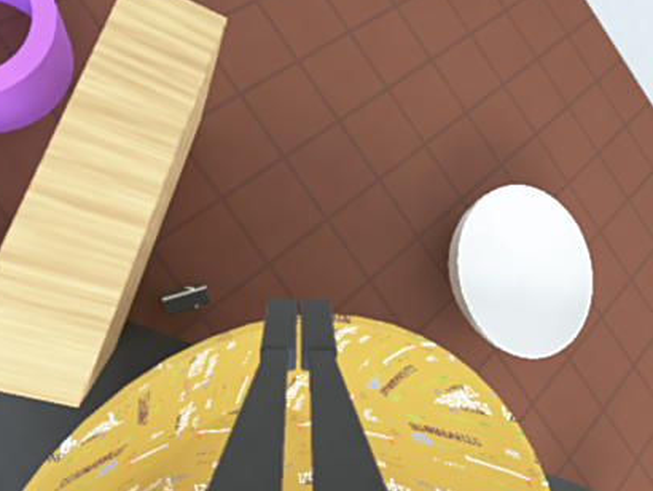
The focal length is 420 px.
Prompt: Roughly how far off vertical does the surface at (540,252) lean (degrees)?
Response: 45°

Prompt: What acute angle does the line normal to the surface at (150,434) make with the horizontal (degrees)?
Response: 34°

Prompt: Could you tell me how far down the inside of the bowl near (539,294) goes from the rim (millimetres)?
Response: 40 mm

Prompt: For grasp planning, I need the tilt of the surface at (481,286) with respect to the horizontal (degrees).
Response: 0°

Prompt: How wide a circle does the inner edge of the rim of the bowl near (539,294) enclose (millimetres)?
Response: 119 mm

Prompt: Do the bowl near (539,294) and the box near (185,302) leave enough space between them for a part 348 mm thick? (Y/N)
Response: N

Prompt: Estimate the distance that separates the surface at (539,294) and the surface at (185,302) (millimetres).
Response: 278 mm

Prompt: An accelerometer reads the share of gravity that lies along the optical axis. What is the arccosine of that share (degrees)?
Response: 23°

